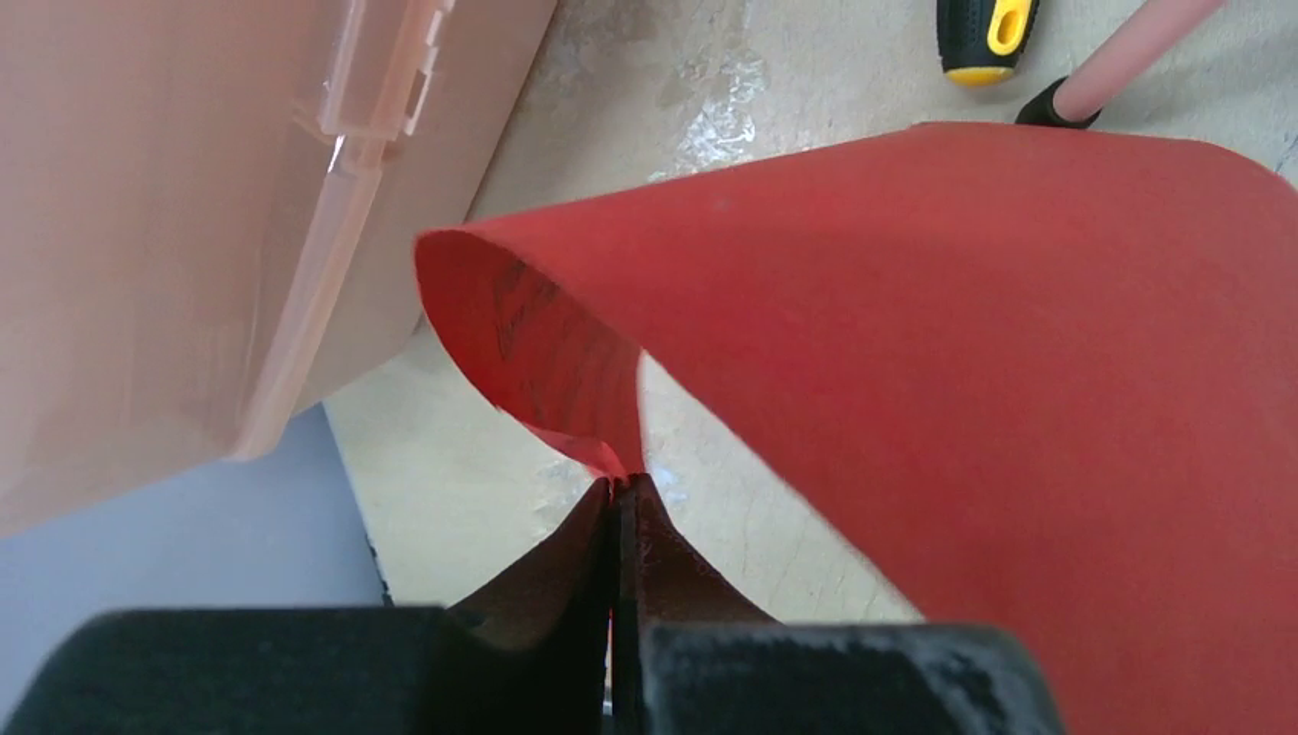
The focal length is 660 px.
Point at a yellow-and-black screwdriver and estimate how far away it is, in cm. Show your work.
Position in the image: (971, 68)
Edges: (939, 42), (1024, 42)
Size in pixels = 1024 − 939 = 85 px
Physical size ≈ 2.4 cm
Distance from the camera = focal length × physical size / size in pixels = 660 × 2.4 / 85 = 18.6 cm
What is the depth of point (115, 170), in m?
0.167
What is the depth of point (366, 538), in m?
0.470
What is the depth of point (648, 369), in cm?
31.9
